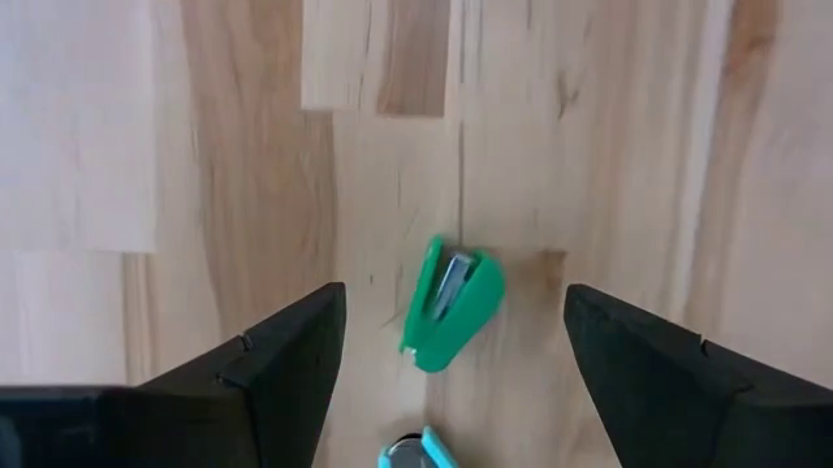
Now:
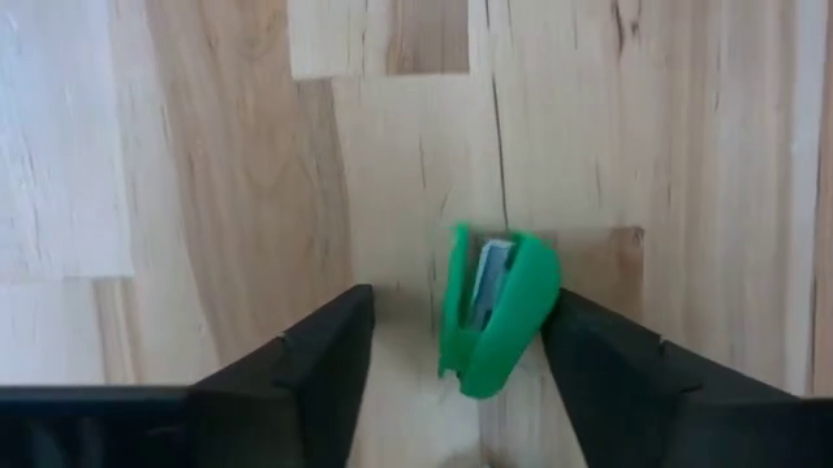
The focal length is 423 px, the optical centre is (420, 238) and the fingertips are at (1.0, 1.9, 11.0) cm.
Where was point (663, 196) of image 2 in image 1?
[584, 230]
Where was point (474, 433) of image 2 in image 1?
[421, 399]
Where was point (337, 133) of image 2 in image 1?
[334, 155]
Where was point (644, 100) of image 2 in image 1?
[576, 155]
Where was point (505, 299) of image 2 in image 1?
[461, 301]
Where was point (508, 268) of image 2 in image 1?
[467, 278]
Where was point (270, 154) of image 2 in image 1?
[278, 166]
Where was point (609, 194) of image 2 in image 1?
[543, 225]
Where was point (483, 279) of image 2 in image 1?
[446, 283]
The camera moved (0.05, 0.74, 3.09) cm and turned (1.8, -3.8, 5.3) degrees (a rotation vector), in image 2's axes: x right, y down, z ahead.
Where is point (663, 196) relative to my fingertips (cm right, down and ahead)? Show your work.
In image 1: (584, 230)
Lens distortion: small
Corrected for the turn = (584, 230) rotated by (-1.8, 3.8, -5.3) degrees = (616, 226)
Parallax in x = 616 - 663 = -47 px
Pixels from centre = 616 - 420 = 196 px
Depth = (focal length * move right - pixels from centre * move ahead) / parallax = (423 * 0.05 - 196 * 3.09) / (-47) = (21.15 - 605.64) / (-47) = -584.49 / (-47) = 12.4 cm
Right of the camera = (x - centre x) * depth / focal length = (663 - 420) * 12.4 / 423 = 7.1 cm
Down from the camera = (y - centre y) * depth / focal length = (196 - 238) * 12.4 / 423 = -1.2 cm
Offset = (right, down, depth) - fingertips = (7.1, -1.2, 12.4) - (1.0, 1.9, 11.0) = (6.1, -3.1, 1.4) cm
Would closing now pinch that exact spot? no
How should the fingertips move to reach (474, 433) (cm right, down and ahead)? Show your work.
In image 1: (421, 399)
Lens distortion: small
Corrected for the turn = (421, 399) rotated by (-1.8, 3.8, -5.3) degrees = (465, 413)
Parallax in y = 413 - 433 = -20 px
Pixels from centre = 413 - 238 = 175 px
Depth = (focal length * move down - pixels from centre * move ahead) / parallax = (423 * 0.74 - 175 * 3.09) / (-20) = (313.02 - 540.75) / (-20) = -227.73 / (-20) = 11.4 cm
Right of the camera = (x - centre x) * depth / focal length = (474 - 420) * 11.4 / 423 = 1.5 cm
Down from the camera = (y - centre y) * depth / focal length = (433 - 238) * 11.4 / 423 = 5.3 cm
Offset = (right, down, depth) - fingertips = (1.5, 5.3, 11.4) - (1.0, 1.9, 11.0) = (0.5, 3.4, 0.4) cm
Would closing now pinch that exact spot? no
